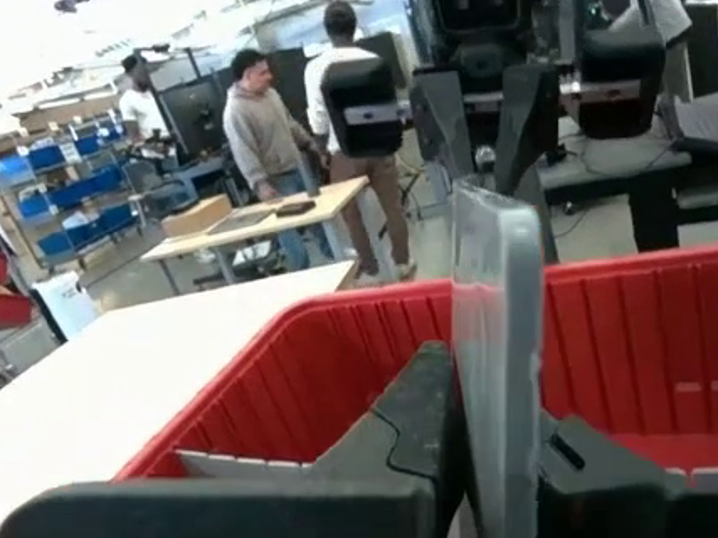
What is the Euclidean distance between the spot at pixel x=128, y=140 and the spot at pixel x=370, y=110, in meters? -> ~5.03 m
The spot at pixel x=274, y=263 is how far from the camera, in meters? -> ~3.71 m
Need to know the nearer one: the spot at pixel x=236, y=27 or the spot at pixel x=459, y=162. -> the spot at pixel x=459, y=162
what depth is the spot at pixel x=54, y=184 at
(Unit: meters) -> ~4.78 m
